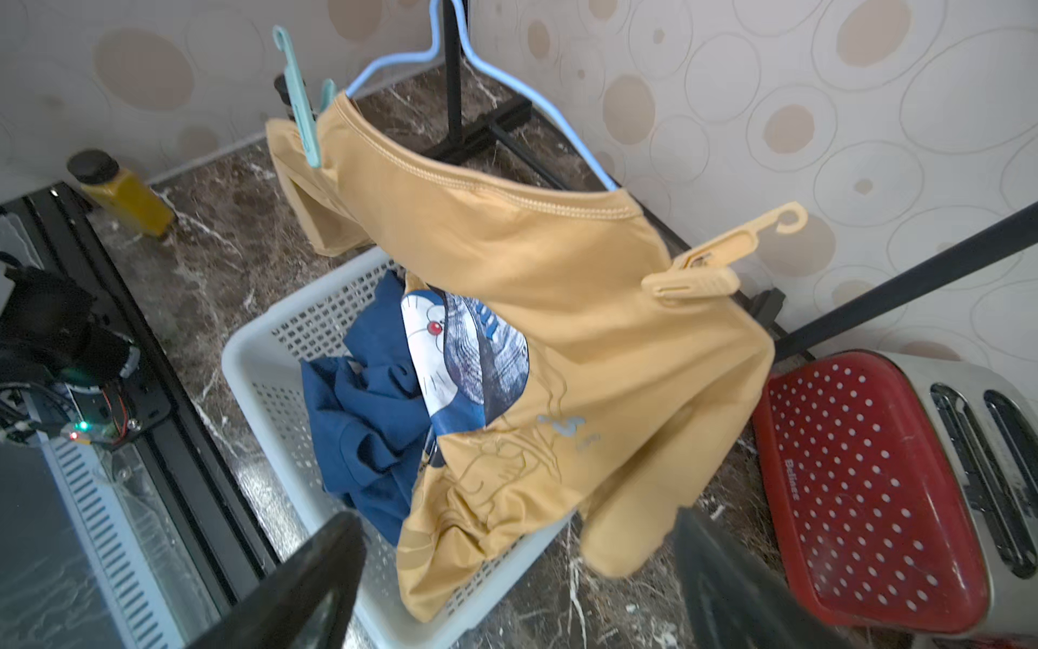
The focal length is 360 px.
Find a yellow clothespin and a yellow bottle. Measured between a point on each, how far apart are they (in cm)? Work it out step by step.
Yellow clothespin: pixel (686, 287), depth ≈ 18.3 cm
Yellow bottle: pixel (113, 185), depth ≈ 45.4 cm
Gap across the image ≈ 61.0 cm
Depth gap = 45.4 − 18.3 = 27.1 cm
Total distance = √(gap across the image² + depth gap²) = √(61.0² + 27.1²) = 66.7 cm
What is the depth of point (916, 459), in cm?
33.2
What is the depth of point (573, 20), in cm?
61.7
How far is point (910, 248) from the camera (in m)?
0.453
